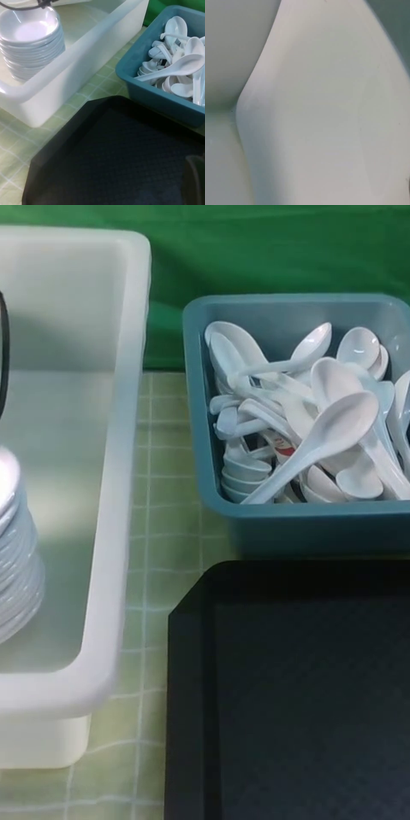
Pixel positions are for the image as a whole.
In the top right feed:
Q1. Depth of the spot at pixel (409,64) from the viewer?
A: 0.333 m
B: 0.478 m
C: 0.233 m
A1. C: 0.233 m

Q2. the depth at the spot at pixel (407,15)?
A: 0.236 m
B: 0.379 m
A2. A: 0.236 m

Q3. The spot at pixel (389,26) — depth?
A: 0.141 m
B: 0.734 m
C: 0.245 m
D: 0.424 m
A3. C: 0.245 m

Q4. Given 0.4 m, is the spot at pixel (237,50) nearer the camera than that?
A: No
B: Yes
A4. B: Yes

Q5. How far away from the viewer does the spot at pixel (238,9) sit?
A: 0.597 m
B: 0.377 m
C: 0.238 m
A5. C: 0.238 m

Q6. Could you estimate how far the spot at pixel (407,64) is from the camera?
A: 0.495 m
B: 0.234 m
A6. B: 0.234 m

